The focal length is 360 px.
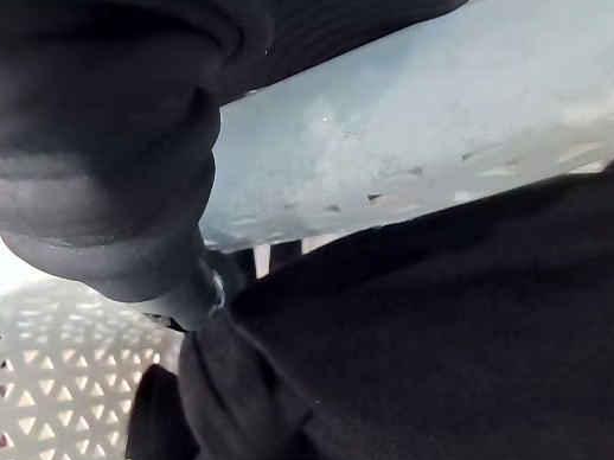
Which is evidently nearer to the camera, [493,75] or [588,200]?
[493,75]

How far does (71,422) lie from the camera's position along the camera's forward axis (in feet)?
0.567

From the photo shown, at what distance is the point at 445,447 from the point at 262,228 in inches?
2.85

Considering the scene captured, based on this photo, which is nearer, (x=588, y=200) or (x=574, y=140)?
(x=574, y=140)

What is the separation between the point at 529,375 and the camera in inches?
3.68

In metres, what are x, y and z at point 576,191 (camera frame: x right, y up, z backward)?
(0.071, 0.010, -0.101)

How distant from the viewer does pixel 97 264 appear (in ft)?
0.199

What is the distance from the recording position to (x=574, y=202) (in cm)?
10.1

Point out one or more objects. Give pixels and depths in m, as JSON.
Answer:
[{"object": "black garment", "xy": [473, 345], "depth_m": 0.097}]

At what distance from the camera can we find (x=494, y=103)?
69 millimetres

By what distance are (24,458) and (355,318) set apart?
0.169 metres

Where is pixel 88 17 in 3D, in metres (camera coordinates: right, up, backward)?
(-0.021, 0.021, -0.033)

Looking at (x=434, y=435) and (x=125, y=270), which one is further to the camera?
(x=434, y=435)

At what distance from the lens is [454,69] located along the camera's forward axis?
6.8 cm

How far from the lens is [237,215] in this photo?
0.096 m

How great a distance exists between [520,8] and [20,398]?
0.228 m

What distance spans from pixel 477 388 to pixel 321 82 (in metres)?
0.084

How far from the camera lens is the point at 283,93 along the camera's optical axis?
0.250ft
